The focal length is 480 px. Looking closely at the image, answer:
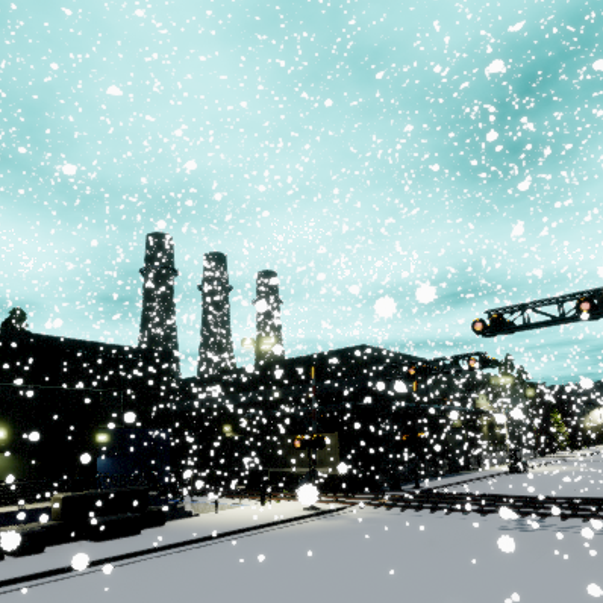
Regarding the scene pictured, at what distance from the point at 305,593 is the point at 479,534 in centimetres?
985

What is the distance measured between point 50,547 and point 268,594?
10374mm

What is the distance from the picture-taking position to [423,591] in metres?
11.8

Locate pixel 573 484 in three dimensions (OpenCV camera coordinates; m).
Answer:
(19.99, 13.78, 36.08)

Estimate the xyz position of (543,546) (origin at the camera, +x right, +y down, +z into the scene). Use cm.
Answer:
(818, 846, 1640)

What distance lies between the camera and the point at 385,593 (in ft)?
38.6

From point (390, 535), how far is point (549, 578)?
7.26 metres

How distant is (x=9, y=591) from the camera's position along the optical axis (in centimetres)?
1259

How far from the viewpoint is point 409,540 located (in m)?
18.0

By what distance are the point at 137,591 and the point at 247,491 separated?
23.0 meters

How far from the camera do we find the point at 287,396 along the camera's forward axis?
140 ft

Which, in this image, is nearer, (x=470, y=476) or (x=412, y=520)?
(x=412, y=520)

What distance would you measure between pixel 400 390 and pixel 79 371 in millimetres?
28971

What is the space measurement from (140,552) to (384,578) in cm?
869

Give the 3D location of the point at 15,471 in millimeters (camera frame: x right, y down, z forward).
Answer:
(-12254, 7407, 19587)

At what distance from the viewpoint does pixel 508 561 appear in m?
14.5

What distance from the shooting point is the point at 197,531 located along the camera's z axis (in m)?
19.8

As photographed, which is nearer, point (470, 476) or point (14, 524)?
point (14, 524)

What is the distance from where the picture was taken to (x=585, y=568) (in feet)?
44.3

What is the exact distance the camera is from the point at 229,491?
35.5 metres

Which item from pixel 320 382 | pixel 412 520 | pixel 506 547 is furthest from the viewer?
pixel 320 382

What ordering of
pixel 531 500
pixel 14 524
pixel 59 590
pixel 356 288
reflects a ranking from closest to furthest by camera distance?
1. pixel 356 288
2. pixel 59 590
3. pixel 14 524
4. pixel 531 500

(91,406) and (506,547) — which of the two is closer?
(506,547)
